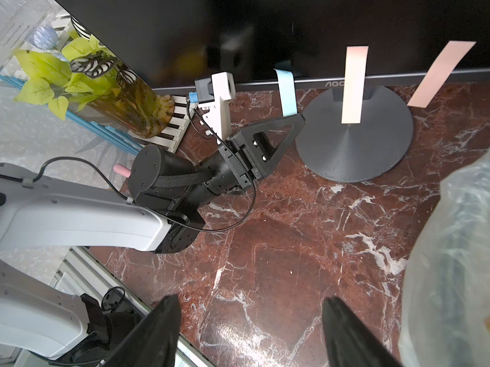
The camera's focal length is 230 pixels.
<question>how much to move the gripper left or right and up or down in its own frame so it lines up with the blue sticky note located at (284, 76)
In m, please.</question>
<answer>right by 0.041, then up by 0.066</answer>
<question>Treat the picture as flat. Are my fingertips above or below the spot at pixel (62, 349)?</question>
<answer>above</answer>
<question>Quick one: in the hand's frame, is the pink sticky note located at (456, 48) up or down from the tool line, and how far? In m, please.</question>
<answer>up by 0.093</answer>
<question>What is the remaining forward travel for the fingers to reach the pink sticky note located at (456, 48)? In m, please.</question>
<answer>0.165</answer>
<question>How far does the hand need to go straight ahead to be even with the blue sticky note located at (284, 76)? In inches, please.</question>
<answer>9.4</answer>
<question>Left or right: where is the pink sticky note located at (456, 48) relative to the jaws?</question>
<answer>right</answer>
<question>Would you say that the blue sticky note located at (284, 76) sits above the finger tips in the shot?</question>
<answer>yes</answer>
